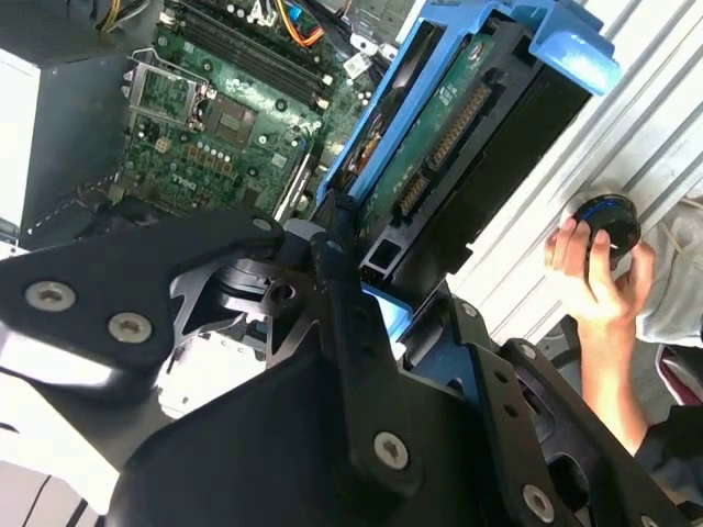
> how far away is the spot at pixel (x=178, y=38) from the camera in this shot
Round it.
It's roughly 15 in from the lens.
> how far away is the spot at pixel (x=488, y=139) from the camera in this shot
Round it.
It's roughly 4 in from the lens.
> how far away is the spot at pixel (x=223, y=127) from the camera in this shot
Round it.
It's roughly 17 in from the lens.
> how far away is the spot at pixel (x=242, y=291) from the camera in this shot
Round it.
It's roughly 4 in from the lens.
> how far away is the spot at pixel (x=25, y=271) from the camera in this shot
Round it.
It's roughly 3 in from the lens.
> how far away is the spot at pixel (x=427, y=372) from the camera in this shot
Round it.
It's roughly 5 in from the lens.
